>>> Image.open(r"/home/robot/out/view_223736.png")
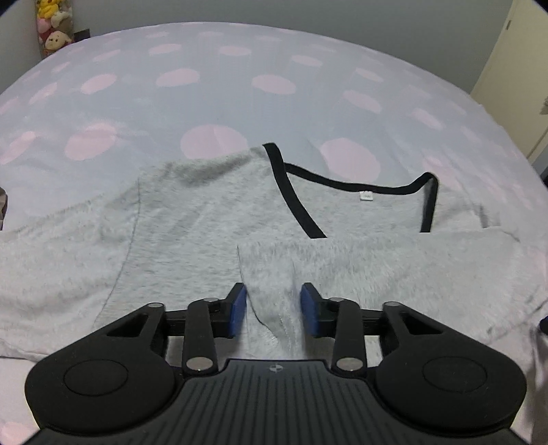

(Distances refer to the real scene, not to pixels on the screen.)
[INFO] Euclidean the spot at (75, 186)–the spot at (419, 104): 0.591 m
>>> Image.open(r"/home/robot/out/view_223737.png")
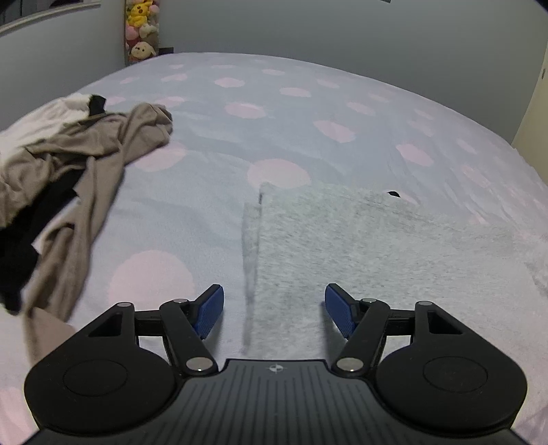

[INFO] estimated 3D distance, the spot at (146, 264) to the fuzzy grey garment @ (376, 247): 0.193 m
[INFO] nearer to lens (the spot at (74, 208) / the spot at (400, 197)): the spot at (74, 208)
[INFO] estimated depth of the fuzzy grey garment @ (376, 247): 0.215 m
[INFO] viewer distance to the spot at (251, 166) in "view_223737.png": 0.282 m
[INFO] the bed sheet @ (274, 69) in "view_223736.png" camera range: 0.376 m
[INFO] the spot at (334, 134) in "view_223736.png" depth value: 0.282 m
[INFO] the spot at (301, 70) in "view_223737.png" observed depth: 0.691 m
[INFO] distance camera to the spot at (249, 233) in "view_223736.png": 0.185 m
